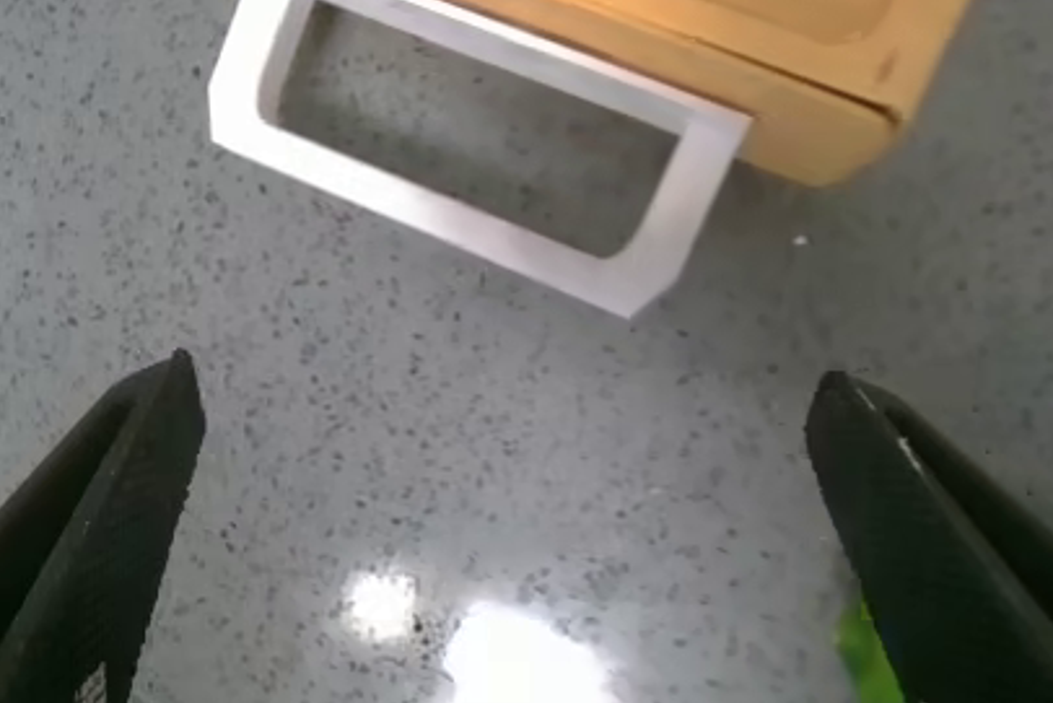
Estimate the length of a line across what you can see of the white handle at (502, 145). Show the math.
Real size ≈ 14.4 cm
Edges: (227, 41), (702, 222)
Size in pixels = √((702 - 227)² + (222 - 41)²) = 508 px
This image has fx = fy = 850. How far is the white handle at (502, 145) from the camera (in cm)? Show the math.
Distance from the camera = focal length × real size / size in pixels = 850 × 14.4 / 508 = 24.1 cm
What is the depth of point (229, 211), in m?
0.29
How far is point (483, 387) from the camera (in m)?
0.28
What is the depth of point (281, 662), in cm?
29.9
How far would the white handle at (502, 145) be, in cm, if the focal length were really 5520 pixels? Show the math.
Distance from the camera = focal length × real size / size in pixels = 5520 × 14.4 / 508 = 156.5 cm
